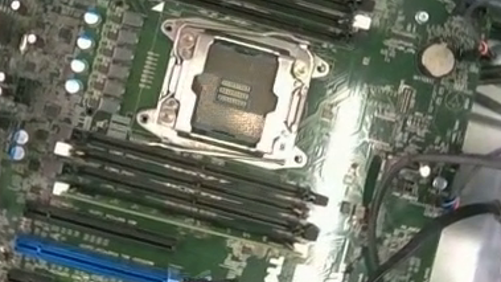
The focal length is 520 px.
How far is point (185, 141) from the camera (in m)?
0.308
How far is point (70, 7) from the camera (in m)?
0.311
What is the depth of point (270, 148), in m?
0.307
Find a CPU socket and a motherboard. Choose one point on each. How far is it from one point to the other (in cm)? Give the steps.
CPU socket: at (231, 101), depth ~ 30.9 cm
Motherboard: at (193, 94), depth ~ 30.5 cm
Offset across the image ~ 2.3 cm
Depth offset = 30.9 - 30.5 = 0.4 cm
Total distance = sqrt(offset across the image**2 + depth offset**2) = sqrt(2.3**2 + 0.4**2) = 2.3 cm
